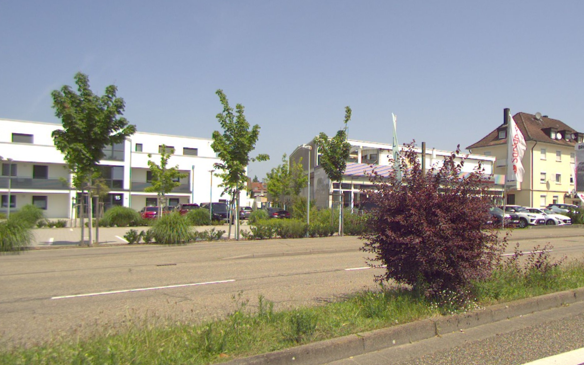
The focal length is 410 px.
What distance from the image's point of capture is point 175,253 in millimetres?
12120

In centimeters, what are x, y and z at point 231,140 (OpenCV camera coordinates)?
(-229, -153, 1611)

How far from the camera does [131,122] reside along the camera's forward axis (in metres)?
14.6

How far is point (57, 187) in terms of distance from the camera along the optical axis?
4257cm

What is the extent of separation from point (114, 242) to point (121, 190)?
33.7 m

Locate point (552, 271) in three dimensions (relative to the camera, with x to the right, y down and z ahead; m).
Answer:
(4.58, 1.50, 6.77)

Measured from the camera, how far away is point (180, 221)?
14753mm

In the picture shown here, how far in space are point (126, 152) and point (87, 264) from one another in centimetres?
3747

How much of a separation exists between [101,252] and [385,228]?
10.1 meters

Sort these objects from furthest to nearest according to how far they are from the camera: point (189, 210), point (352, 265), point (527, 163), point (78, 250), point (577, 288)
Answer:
point (527, 163) → point (189, 210) → point (78, 250) → point (352, 265) → point (577, 288)

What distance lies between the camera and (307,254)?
12.1m

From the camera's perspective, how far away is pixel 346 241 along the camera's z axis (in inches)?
586

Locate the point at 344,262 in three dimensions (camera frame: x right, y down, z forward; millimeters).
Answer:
(1375, 1980, 10396)

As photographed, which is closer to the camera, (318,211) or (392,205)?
(392,205)

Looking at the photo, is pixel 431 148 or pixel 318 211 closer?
pixel 318 211

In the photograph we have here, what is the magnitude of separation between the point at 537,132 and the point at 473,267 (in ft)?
179

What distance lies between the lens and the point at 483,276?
5.41 metres

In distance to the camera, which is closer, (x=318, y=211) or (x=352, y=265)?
(x=352, y=265)

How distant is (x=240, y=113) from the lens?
51.4 ft

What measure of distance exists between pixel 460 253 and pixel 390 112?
54.1ft

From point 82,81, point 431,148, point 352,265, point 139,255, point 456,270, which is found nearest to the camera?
point 456,270

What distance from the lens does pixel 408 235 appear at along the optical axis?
482 centimetres

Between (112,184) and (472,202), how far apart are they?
45086 mm
